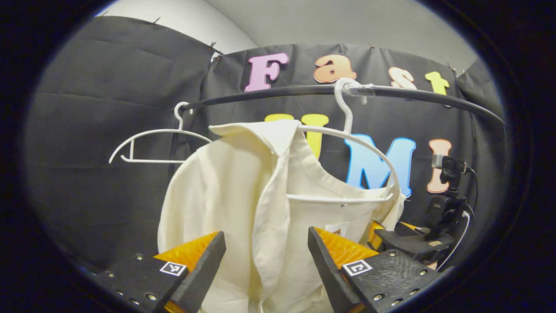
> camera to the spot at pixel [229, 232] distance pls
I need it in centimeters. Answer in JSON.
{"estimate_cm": 15.3}
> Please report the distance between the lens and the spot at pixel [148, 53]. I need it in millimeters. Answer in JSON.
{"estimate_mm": 598}
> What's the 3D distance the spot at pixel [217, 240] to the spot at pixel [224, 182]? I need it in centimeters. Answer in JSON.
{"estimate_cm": 6.8}
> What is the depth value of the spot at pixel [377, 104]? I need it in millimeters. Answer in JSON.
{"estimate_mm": 746}
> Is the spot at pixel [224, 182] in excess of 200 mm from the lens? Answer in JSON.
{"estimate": false}
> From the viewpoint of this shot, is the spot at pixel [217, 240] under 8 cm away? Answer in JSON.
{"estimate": false}
